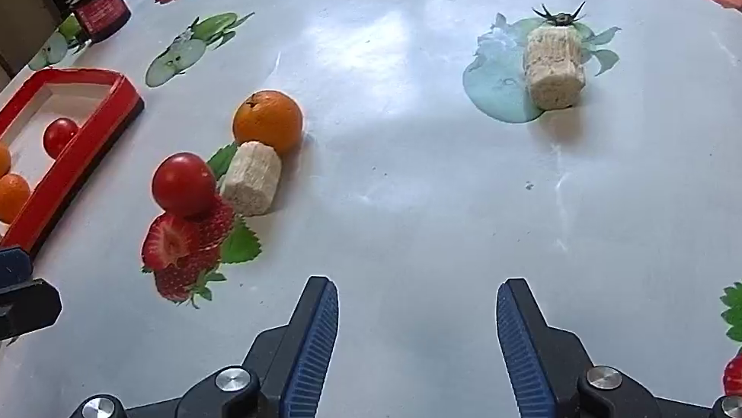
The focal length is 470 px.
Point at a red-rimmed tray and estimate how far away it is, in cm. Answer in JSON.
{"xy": [119, 103], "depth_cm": 27.7}
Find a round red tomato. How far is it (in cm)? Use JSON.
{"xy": [183, 182], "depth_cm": 20.3}
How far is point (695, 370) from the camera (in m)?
0.13
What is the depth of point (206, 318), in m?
0.18
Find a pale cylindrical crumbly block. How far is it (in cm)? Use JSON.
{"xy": [251, 178], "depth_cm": 19.9}
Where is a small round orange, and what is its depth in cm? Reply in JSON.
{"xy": [268, 117], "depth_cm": 21.5}
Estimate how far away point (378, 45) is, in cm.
27.7
